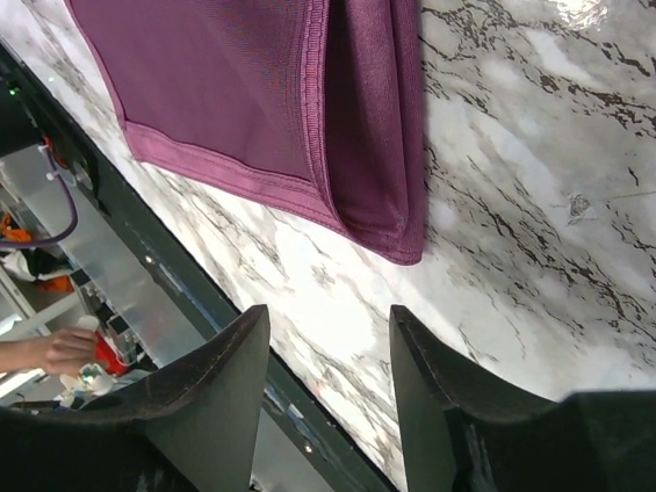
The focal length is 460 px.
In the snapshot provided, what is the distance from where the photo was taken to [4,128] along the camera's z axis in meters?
0.429

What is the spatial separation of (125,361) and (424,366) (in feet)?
3.478

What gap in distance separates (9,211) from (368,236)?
7.889 feet

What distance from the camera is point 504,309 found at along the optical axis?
15.9cm

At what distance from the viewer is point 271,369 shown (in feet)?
1.300

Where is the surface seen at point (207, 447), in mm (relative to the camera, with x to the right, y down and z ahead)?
(-22, 38, 85)

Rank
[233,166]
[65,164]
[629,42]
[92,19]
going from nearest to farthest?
[629,42], [233,166], [92,19], [65,164]

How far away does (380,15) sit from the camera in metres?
0.121

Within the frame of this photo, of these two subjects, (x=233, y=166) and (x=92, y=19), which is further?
(x=92, y=19)

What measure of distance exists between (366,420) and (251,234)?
0.147 metres

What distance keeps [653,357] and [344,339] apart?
6.30 inches

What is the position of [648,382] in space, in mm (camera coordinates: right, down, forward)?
(97, 41, 132)

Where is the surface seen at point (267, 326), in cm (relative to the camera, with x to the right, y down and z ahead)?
(-1.9, 2.6, 14.6)

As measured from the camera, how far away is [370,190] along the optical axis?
0.159m

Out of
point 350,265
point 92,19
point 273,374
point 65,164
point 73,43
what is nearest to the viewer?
point 350,265

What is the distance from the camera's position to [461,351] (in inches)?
7.45

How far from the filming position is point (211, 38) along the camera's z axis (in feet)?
0.630

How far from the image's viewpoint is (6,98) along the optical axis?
1.409 ft

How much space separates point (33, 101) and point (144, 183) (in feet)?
0.555

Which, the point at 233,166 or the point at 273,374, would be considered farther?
the point at 273,374

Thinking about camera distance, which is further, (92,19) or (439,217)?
(92,19)

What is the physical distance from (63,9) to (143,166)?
106mm

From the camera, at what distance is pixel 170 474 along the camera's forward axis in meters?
0.068
